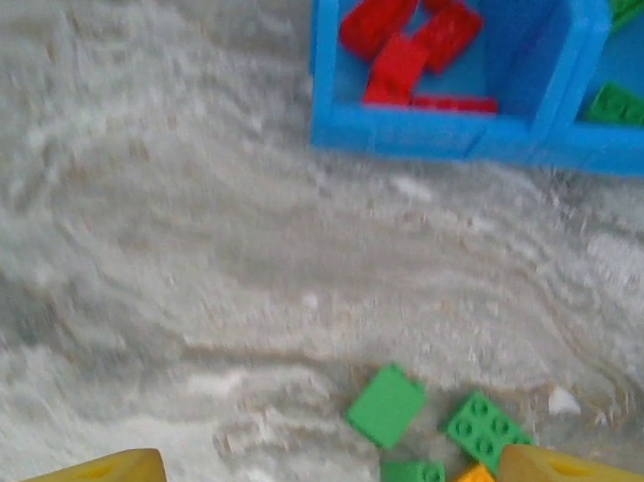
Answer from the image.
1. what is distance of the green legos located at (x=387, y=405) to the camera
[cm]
27.5 cm
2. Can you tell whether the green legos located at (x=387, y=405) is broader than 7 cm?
No
